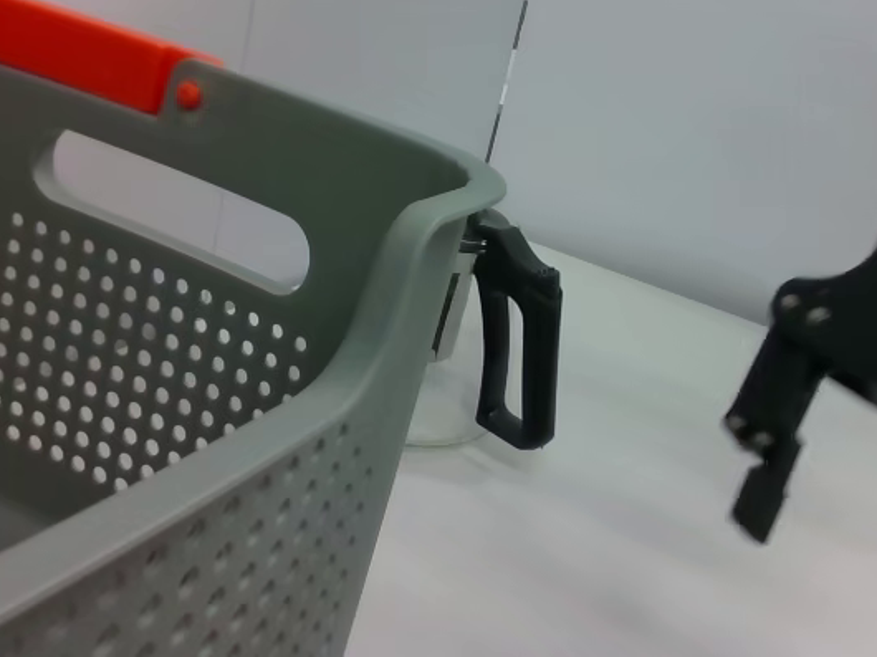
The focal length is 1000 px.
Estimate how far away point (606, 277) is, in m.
0.858
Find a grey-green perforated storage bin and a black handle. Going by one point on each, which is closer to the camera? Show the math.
Grey-green perforated storage bin: at (191, 426), depth ≈ 34.3 cm
Black handle: at (510, 272), depth ≈ 47.7 cm
Compare the depths: 34.3 < 47.7
Closer to the camera: grey-green perforated storage bin
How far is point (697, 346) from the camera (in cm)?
74.7
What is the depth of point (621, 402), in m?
0.621
